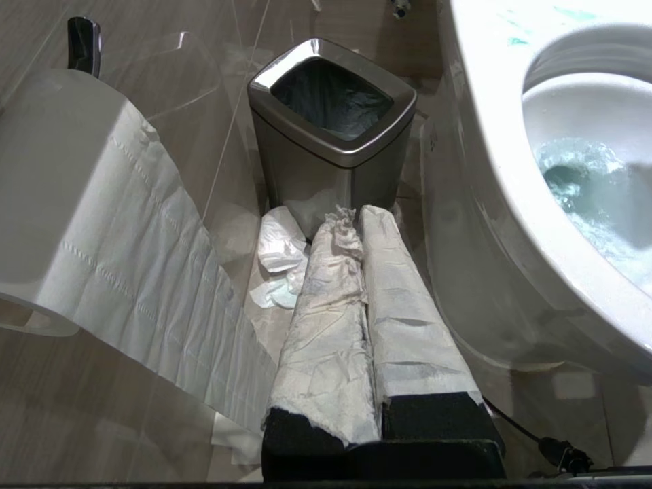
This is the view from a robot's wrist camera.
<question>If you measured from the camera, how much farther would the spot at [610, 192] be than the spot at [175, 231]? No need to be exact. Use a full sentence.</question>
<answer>The spot at [610, 192] sits deeper in the scene than the spot at [175, 231], by 36 centimeters.</answer>
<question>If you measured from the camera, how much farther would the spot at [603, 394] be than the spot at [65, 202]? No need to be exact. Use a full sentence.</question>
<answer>The spot at [603, 394] sits deeper in the scene than the spot at [65, 202], by 54 centimeters.</answer>
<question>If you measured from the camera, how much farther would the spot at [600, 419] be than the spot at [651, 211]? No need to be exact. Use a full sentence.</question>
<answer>The spot at [600, 419] sits deeper in the scene than the spot at [651, 211], by 12 centimeters.</answer>
